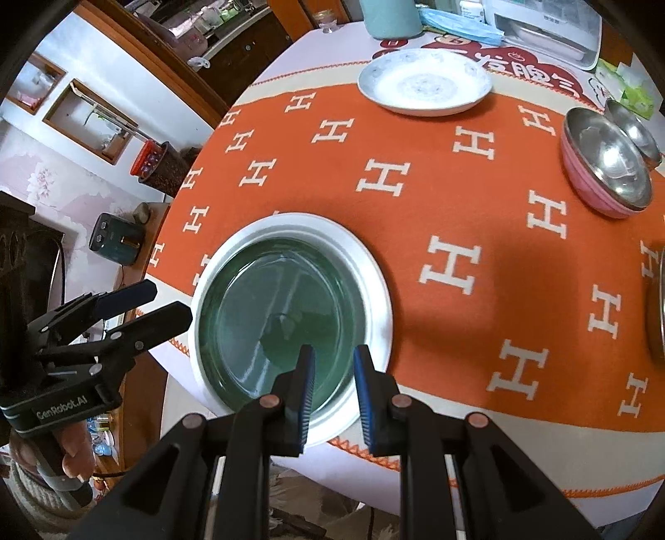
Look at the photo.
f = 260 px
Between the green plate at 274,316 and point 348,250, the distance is 0.09 m.
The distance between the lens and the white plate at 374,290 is 0.20 m.
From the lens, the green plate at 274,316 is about 0.24 m away.
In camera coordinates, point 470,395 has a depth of 0.17 m.
